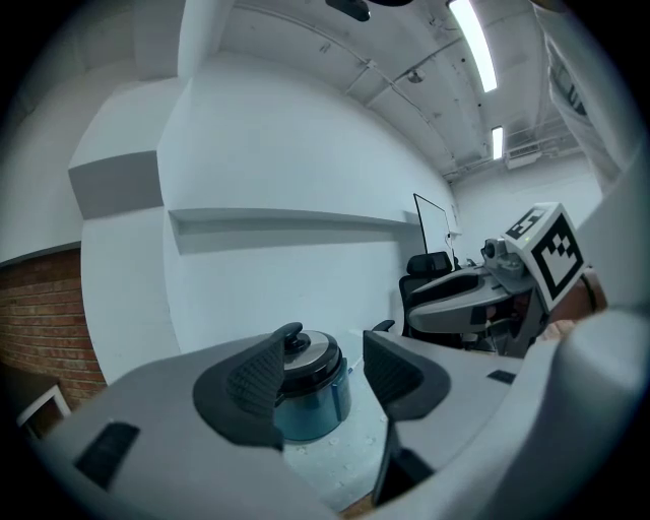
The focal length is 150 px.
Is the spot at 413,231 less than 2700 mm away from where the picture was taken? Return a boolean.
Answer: True
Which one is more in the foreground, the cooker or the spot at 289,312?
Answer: The cooker.
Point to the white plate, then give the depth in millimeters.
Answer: No white plate in this image.
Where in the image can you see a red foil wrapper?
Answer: No red foil wrapper in view.
